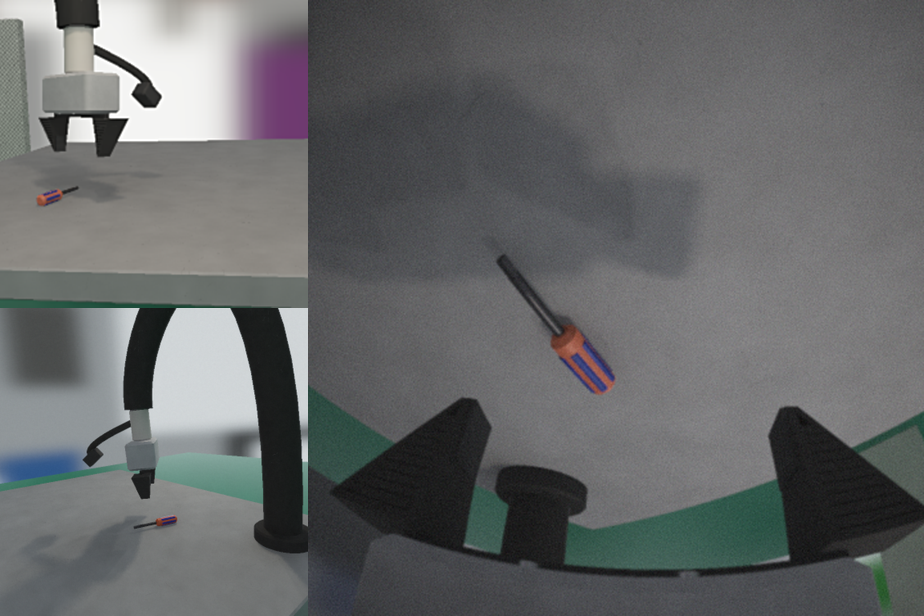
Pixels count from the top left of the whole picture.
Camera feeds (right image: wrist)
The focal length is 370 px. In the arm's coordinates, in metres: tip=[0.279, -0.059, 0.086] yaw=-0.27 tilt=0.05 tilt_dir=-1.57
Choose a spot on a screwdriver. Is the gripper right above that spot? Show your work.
Screwdriver: pixel (564, 337)
Going straight down, the gripper lands at: (632, 296)
Gap right in the image ≈ -0.032 m
Gap up in the image ≈ -0.015 m
Image right, in the arm's axes = (cos(yaw), sin(yaw)) = (cos(-0.27), sin(-0.27)) = (0.964, -0.267)
Image up, in the arm's axes = (-sin(yaw), cos(yaw)) = (0.267, 0.964)
Move = gap right × image right + gap up × image up = -0.032 × (0.964, -0.267) + (-0.015) × (0.267, 0.964) = (-0.035, -0.006) m
Goal = tip + move = (0.279, -0.059) + (-0.035, -0.006) = (0.244, -0.065) m
Length of the move = √((-0.035)² + (-0.006)²) = 0.036 m
Lined up (within 0.02 m)? 0.036 ≥ 0.02, so no
